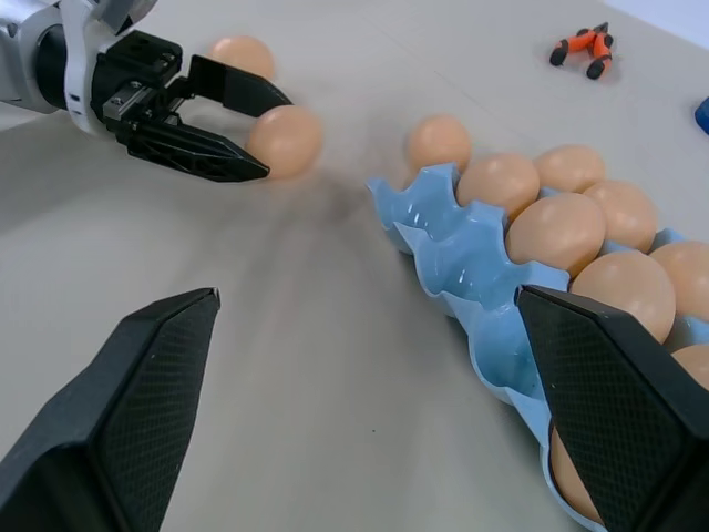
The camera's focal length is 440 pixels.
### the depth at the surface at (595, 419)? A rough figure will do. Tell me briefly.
7 centimetres.

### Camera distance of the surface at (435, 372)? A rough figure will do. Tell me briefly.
20 centimetres or so.

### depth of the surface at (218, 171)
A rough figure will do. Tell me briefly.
25 centimetres, roughly.

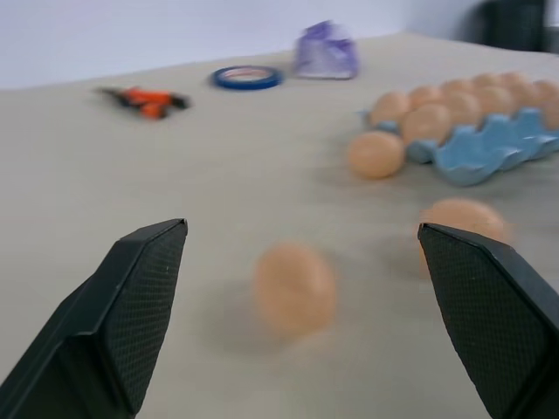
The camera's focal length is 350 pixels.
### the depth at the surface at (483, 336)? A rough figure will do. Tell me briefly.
7 centimetres.

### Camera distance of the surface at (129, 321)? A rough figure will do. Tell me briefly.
7 centimetres or so.

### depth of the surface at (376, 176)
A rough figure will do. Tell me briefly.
29 centimetres, roughly.

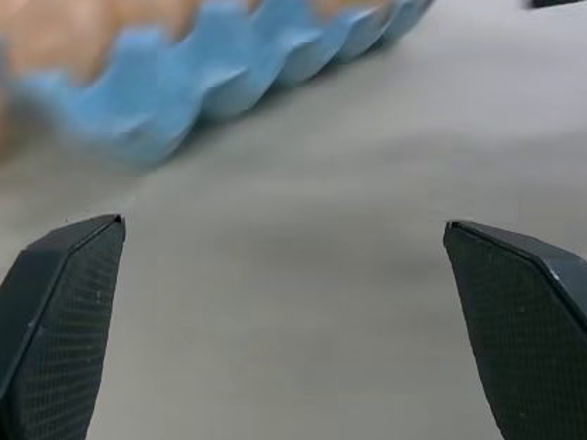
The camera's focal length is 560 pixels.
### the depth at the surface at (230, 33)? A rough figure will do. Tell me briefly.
25 centimetres.

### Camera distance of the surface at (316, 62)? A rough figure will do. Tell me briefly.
25 centimetres or so.

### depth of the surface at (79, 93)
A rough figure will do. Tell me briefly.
20 centimetres, roughly.

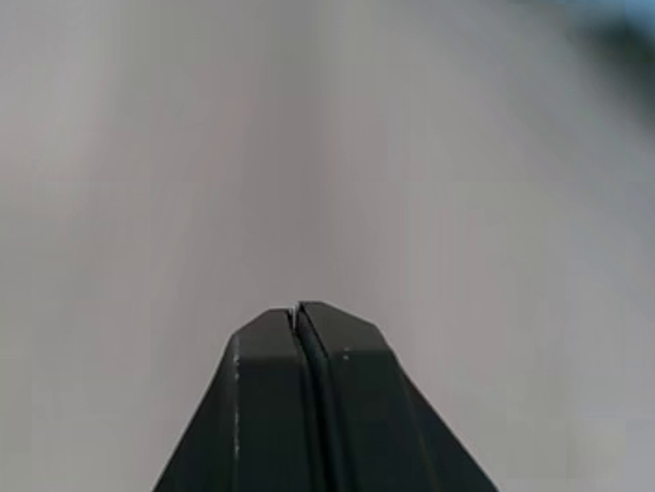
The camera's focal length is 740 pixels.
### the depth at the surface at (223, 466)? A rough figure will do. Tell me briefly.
6 centimetres.

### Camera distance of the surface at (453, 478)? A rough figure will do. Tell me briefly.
7 centimetres or so.

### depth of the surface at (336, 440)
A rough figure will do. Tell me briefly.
6 centimetres, roughly.

